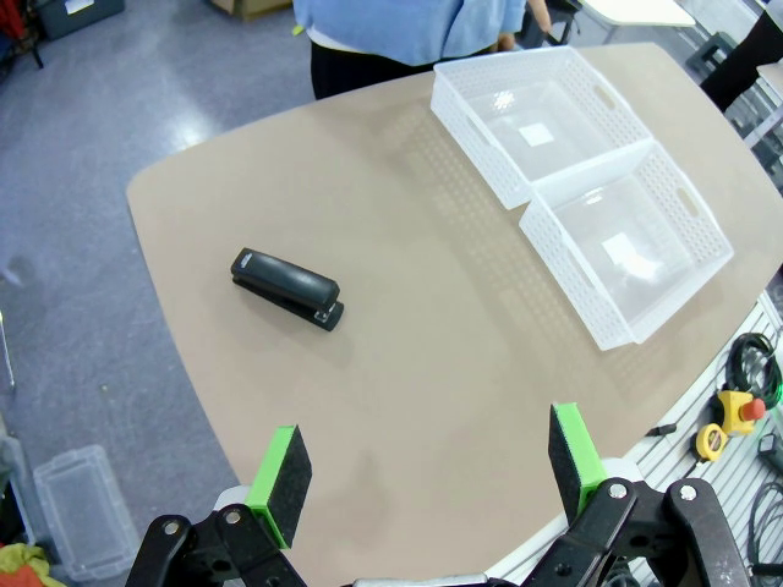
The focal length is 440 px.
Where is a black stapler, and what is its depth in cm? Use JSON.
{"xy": [308, 294], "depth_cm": 40.4}
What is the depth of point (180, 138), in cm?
158.9
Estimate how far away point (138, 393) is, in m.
1.236
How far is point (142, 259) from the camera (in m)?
1.395
